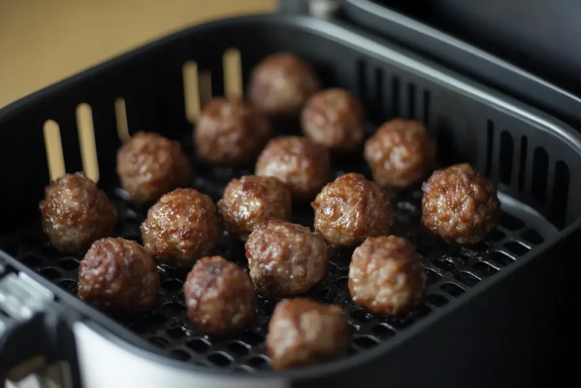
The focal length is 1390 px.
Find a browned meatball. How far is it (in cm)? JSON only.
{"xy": [285, 258], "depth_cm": 56.4}
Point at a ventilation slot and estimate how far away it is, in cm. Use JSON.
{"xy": [87, 141], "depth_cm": 83.1}
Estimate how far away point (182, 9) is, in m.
0.872
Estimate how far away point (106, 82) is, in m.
0.643
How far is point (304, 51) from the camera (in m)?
0.687
